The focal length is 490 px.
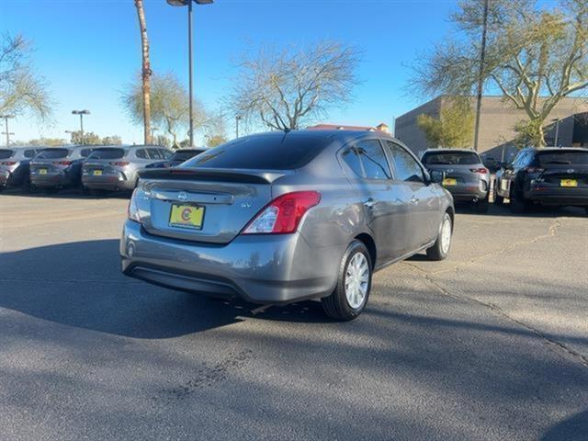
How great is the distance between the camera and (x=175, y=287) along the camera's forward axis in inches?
147

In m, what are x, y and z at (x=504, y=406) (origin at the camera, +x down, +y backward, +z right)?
(1.08, -2.86, 1.23)

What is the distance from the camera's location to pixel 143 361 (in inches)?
133

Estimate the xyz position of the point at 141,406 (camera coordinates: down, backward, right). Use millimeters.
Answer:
(1068, -2816, -873)

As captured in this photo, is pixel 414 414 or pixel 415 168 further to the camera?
pixel 415 168

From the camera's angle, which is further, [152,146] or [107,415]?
[152,146]

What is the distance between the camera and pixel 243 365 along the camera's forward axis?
337 centimetres

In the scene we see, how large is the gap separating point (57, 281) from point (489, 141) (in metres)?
55.1

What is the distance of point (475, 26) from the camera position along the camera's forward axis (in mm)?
21484

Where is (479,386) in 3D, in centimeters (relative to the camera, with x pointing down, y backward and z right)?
(104, -309, 116)

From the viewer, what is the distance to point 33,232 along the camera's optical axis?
851 centimetres

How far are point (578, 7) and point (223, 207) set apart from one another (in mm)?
21349

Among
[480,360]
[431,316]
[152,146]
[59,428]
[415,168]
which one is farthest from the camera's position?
[152,146]

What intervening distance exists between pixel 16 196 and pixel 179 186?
48.1ft

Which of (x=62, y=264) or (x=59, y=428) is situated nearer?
(x=59, y=428)

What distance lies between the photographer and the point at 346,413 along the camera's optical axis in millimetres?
2766

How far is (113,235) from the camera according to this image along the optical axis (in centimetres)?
824

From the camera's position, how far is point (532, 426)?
2.66 m

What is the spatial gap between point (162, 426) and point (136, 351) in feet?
3.43

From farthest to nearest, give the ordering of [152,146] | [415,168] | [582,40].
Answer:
1. [582,40]
2. [152,146]
3. [415,168]

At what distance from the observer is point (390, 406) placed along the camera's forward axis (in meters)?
2.85

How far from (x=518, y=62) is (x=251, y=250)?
70.9ft

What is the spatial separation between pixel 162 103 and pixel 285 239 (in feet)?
156
